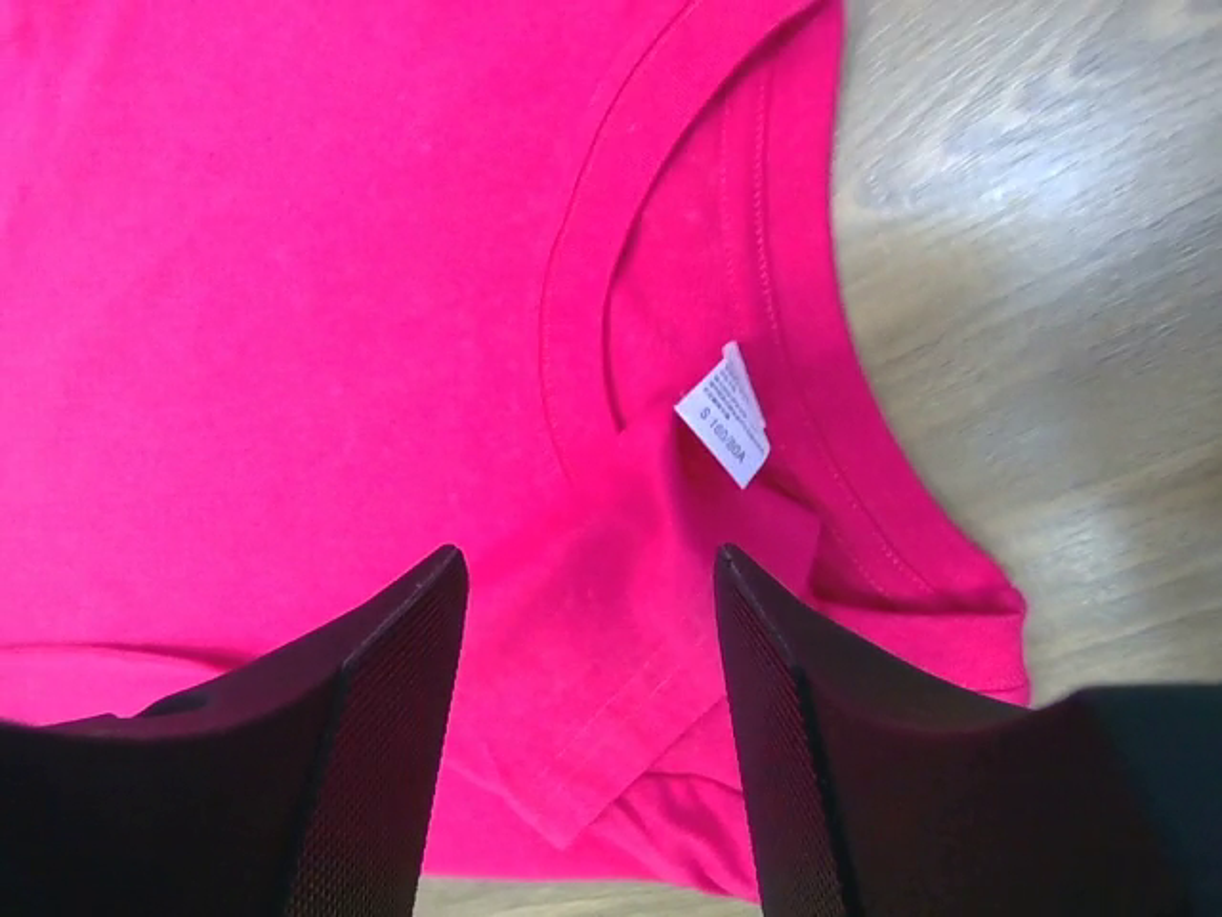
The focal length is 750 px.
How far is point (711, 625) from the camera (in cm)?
21.6
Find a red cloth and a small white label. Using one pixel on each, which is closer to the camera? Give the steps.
Red cloth: at (371, 281), depth ≈ 23.7 cm
Small white label: at (718, 409), depth ≈ 17.5 cm
Compare the depths: 17.5 < 23.7
Closer to the camera: small white label
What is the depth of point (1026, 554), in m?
0.187
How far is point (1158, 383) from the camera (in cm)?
16.8
